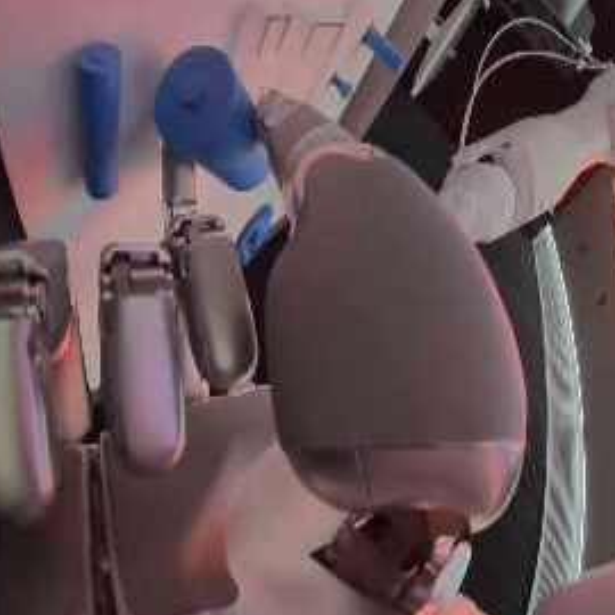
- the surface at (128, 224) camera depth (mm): 144
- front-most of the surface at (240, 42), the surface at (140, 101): surface at (140, 101)
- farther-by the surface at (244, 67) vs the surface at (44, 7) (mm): 88
